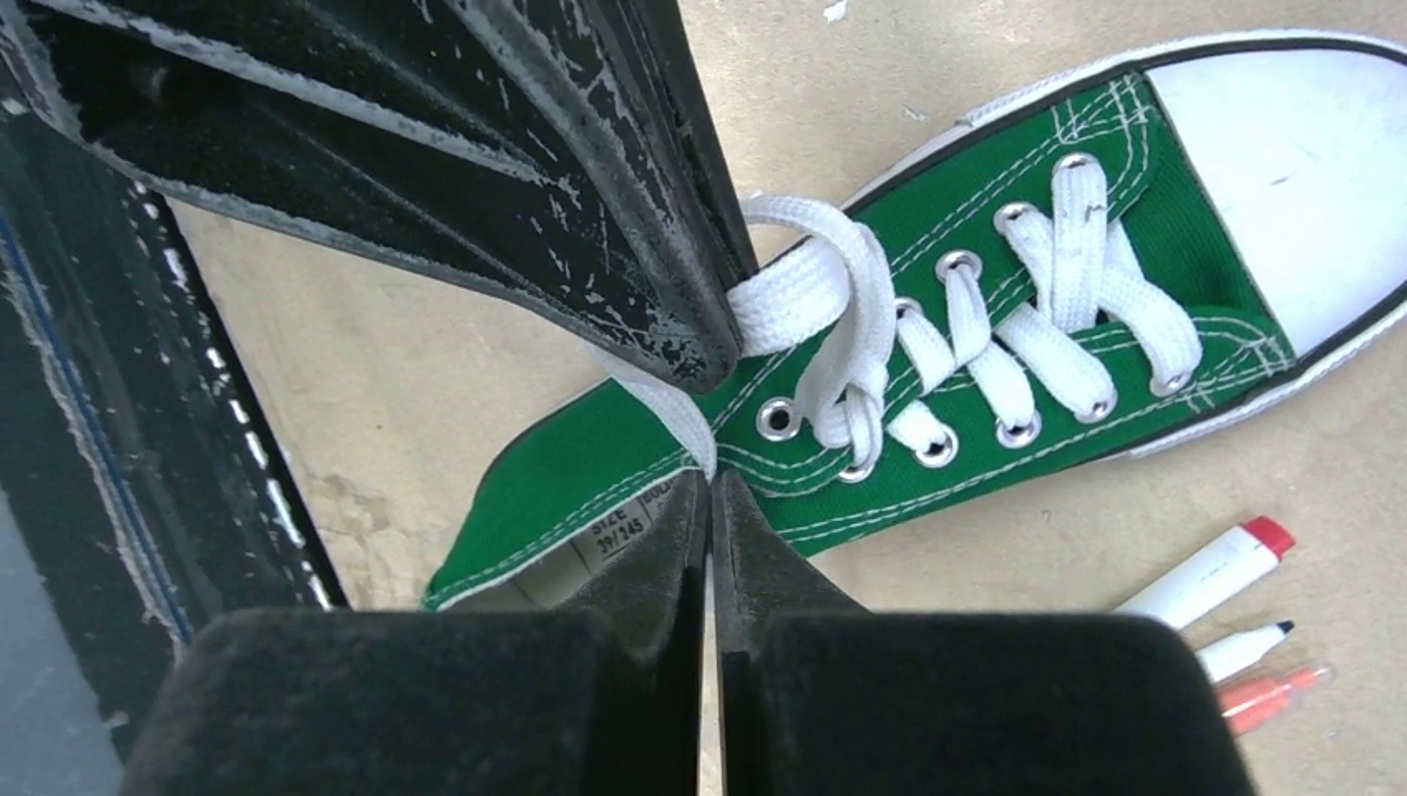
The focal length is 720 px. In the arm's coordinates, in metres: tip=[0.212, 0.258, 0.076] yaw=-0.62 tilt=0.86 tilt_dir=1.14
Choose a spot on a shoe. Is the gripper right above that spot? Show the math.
Shoe: at (1105, 272)
Going straight down, the gripper lands at: (759, 449)
Error right in the image ~ 0.080 m
Error up in the image ~ 0.043 m
Image right, in the arm's axes = (cos(yaw), sin(yaw)) = (cos(-0.62), sin(-0.62)) = (0.814, -0.581)
Image up, in the arm's axes = (-sin(yaw), cos(yaw)) = (0.581, 0.814)
Move = error right * image right + error up * image up = 0.080 * (0.814, -0.581) + 0.043 * (0.581, 0.814) = (0.090, -0.011) m
Target = tip + move = (0.212, 0.258) + (0.090, -0.011) = (0.302, 0.247) m
Length of the move = sqrt(0.090**2 + (-0.011)**2) = 0.091 m
Lined up (within 0.02 m)? 0.091 >= 0.02, so no
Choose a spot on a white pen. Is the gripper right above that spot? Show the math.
White pen: at (1223, 659)
Going straight down, the gripper lands at: (759, 449)
Error right in the image ~ 0.123 m
Error up in the image ~ -0.052 m
Image right, in the arm's axes = (cos(yaw), sin(yaw)) = (cos(-0.62), sin(-0.62)) = (0.814, -0.581)
Image up, in the arm's axes = (-sin(yaw), cos(yaw)) = (0.581, 0.814)
Move = error right * image right + error up * image up = 0.123 * (0.814, -0.581) + (-0.052) * (0.581, 0.814) = (0.070, -0.114) m
Target = tip + move = (0.212, 0.258) + (0.070, -0.114) = (0.282, 0.144) m
Length of the move = sqrt(0.070**2 + (-0.114)**2) = 0.134 m
Lined up (within 0.02 m)? 0.134 >= 0.02, so no
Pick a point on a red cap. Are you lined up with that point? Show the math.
Red cap: at (1268, 531)
Going straight down, the gripper lands at: (759, 449)
Error right in the image ~ 0.132 m
Error up in the image ~ -0.018 m
Image right, in the arm's axes = (cos(yaw), sin(yaw)) = (cos(-0.62), sin(-0.62)) = (0.814, -0.581)
Image up, in the arm's axes = (-sin(yaw), cos(yaw)) = (0.581, 0.814)
Move = error right * image right + error up * image up = 0.132 * (0.814, -0.581) + (-0.018) * (0.581, 0.814) = (0.097, -0.091) m
Target = tip + move = (0.212, 0.258) + (0.097, -0.091) = (0.309, 0.167) m
Length of the move = sqrt(0.097**2 + (-0.091)**2) = 0.133 m
Lined up (within 0.02 m)? 0.133 >= 0.02, so no
